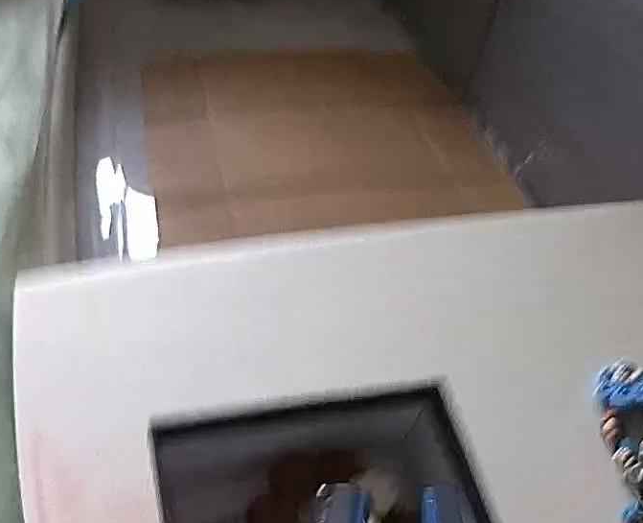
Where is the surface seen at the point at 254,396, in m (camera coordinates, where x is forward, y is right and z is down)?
(0.246, -0.029, 0.057)

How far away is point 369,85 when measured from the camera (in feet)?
4.127

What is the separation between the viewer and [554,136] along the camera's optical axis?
97.7cm

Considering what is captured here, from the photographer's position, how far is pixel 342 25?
4.761 feet

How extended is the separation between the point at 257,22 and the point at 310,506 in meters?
1.396

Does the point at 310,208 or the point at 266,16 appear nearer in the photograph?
the point at 310,208

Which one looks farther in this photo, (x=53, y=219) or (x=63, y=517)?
(x=53, y=219)

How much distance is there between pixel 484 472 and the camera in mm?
236

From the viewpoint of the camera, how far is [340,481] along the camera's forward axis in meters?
0.207

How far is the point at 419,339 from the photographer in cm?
27.9

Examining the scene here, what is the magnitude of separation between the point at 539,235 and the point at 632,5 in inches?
25.62

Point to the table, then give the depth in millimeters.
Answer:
(290,305), 282 millimeters

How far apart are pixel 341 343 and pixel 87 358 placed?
117 millimetres

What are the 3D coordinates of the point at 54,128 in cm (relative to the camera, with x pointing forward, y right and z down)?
(63.6, -31.6, -16.4)

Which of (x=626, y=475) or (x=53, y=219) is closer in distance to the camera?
(x=626, y=475)

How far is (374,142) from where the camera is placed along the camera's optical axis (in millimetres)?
1116

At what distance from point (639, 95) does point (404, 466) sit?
79.3 cm

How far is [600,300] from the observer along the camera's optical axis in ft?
1.029
